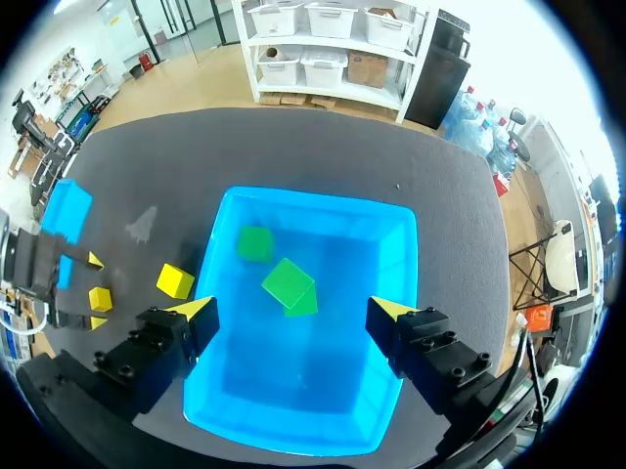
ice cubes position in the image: No ice cubes visible
green cubes in frame: Yes
